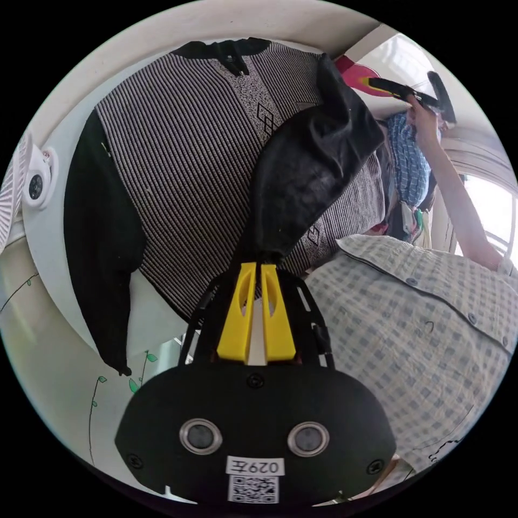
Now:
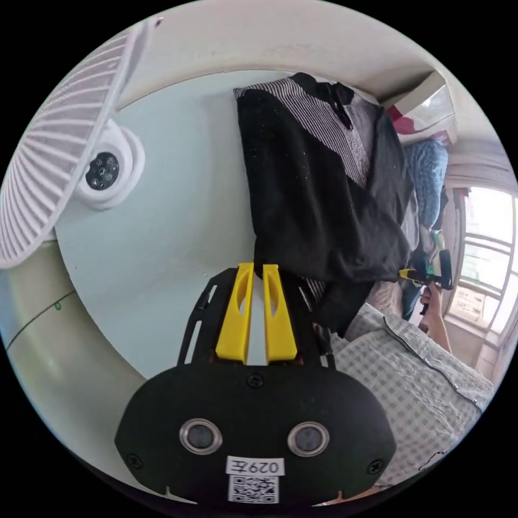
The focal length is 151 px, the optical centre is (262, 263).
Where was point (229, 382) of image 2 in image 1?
on the gripper
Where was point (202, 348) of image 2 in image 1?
on the gripper
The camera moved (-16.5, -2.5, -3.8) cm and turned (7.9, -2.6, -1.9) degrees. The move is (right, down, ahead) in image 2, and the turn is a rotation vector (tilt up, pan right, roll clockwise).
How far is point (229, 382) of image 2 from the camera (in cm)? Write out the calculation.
Same point in image 1: it moves with the camera, so can't triangulate
Depth ≈ 4.4 cm
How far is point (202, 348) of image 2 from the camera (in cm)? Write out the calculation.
Same point in image 1: it moves with the camera, so can't triangulate
Depth ≈ 6.0 cm
